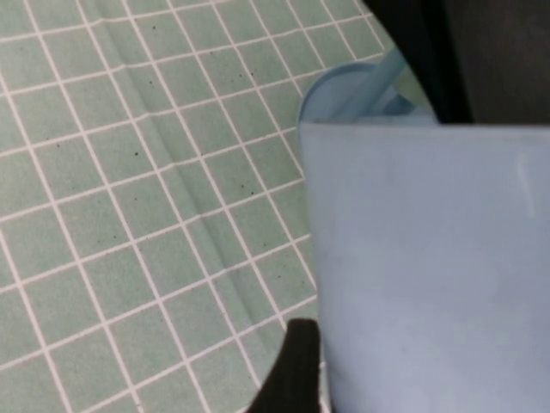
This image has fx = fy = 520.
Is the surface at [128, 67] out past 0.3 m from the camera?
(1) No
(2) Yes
2
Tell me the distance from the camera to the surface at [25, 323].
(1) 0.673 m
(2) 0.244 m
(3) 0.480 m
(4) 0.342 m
4
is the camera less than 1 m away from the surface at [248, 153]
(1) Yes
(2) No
1
